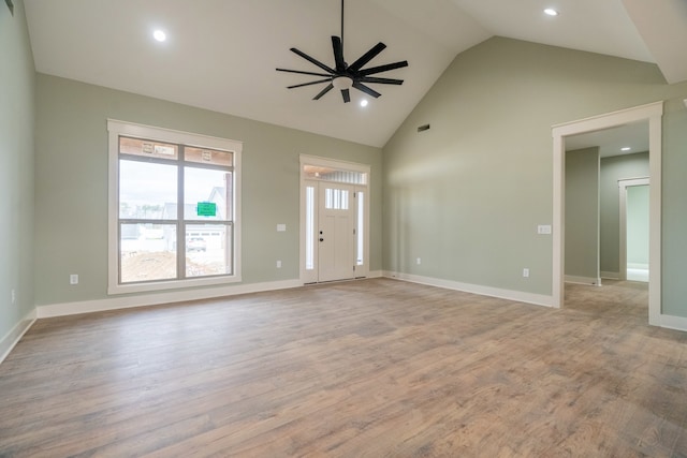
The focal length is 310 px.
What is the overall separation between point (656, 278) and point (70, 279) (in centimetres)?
723

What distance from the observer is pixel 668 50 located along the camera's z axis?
299 cm

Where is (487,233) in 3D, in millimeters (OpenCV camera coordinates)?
(2476, 74, 5273)

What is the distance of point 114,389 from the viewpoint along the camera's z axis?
2143mm

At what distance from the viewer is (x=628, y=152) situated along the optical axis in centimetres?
696

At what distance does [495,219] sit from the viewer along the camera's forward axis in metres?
5.18

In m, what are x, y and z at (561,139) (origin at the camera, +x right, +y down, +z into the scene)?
(3.14, -1.28, 4.42)

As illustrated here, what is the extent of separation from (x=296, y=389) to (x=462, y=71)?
5.90m

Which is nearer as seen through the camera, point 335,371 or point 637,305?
point 335,371

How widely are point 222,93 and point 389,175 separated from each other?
3.89 meters

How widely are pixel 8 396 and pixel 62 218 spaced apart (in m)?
2.67

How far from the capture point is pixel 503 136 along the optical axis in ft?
16.6

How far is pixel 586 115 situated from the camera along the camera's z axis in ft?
13.7

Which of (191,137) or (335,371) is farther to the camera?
(191,137)

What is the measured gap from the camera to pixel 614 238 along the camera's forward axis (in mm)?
7141

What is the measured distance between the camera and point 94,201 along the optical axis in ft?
13.6

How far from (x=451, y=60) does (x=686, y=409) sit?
5.81 m

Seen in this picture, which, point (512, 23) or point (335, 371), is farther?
point (512, 23)

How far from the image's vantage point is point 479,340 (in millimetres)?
3111

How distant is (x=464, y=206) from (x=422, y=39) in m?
2.96

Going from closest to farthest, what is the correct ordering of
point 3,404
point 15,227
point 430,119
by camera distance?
point 3,404 → point 15,227 → point 430,119

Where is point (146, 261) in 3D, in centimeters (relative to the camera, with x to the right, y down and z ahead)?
(-294, 48, 459)

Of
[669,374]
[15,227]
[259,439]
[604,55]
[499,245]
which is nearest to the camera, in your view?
[259,439]
